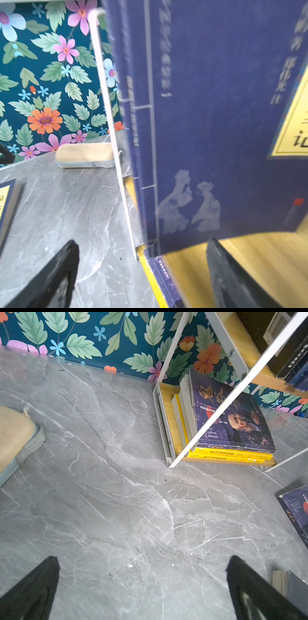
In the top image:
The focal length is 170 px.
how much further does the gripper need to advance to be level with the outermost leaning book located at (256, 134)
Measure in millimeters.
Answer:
31 mm
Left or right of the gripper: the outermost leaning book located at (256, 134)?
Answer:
Right
